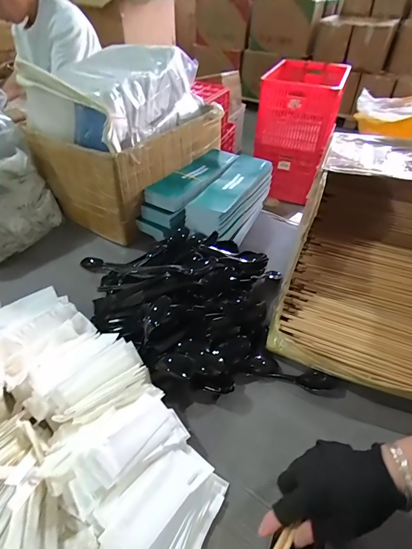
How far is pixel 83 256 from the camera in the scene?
0.726 m

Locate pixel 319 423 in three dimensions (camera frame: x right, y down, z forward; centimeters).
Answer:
(15.9, 20.9, 47.0)

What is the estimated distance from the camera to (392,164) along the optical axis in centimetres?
58.0

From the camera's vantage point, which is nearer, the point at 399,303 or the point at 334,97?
the point at 399,303

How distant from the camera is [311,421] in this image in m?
0.475

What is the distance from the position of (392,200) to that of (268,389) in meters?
0.514

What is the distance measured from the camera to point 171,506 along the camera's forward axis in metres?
0.364

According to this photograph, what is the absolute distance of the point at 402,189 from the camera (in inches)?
29.46

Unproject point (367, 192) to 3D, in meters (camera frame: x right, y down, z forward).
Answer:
(0.341, -0.172, 0.705)

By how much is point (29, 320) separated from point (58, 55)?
3.264 ft

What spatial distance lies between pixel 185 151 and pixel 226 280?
412 millimetres

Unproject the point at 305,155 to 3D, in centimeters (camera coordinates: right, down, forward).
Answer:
(58.4, -70.5, 197.1)

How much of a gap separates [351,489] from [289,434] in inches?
4.59

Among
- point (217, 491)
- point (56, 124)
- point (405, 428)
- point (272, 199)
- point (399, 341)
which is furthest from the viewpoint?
point (272, 199)

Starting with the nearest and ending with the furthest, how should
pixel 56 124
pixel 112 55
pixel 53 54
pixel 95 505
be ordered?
pixel 95 505
pixel 56 124
pixel 112 55
pixel 53 54

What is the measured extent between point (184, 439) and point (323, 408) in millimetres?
210

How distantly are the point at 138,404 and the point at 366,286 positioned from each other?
17.53 inches

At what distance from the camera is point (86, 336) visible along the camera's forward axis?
0.522 m

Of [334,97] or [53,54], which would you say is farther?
[334,97]

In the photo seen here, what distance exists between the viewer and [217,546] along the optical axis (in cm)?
36.9

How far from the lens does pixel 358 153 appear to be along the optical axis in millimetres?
650

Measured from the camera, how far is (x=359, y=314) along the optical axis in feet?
1.820

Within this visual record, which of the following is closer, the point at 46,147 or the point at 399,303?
the point at 399,303
